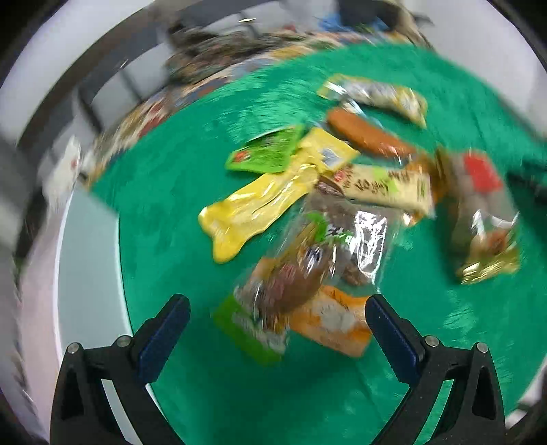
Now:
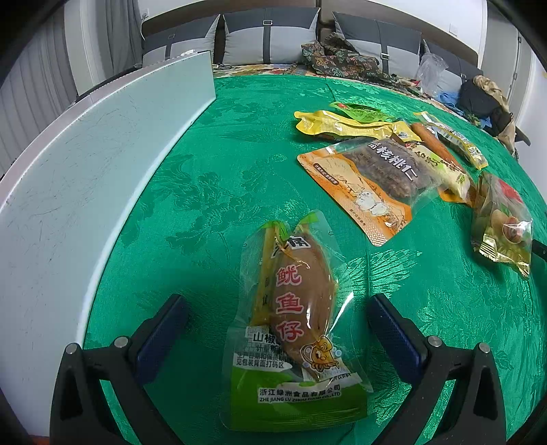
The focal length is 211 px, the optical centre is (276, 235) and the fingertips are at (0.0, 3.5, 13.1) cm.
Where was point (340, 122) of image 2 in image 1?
[253, 204]
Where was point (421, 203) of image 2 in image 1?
[392, 259]
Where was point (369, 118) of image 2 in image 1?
[279, 159]
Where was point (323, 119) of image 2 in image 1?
[236, 216]
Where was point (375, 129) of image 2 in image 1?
[295, 178]
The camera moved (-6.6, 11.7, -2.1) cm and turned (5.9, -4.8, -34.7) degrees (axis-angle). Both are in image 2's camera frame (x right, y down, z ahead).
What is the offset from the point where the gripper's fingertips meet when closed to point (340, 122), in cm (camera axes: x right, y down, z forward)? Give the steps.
Same point in image 1: (253, 204)
Lens distortion: too large to triangulate
Estimated depth ≈ 20.5 cm
Right of the camera ≈ 7.1 cm
Down from the camera ≈ -12.7 cm
Offset = (right, down, depth) - fingertips = (7.1, -12.7, 20.5) - (0.0, 3.5, 13.1) = (7.1, -16.2, 7.4) cm
Between the fingers? no
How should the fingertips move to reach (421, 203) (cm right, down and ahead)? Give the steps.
Same point in image 1: (392, 259)
Lens distortion: too large to triangulate
Estimated depth ≈ 15.9 cm
Right of the camera ≈ 13.2 cm
Down from the camera ≈ -2.9 cm
Offset = (right, down, depth) - fingertips = (13.2, -2.9, 15.9) - (0.0, 3.5, 13.1) = (13.2, -6.4, 2.8) cm
Between the fingers? no
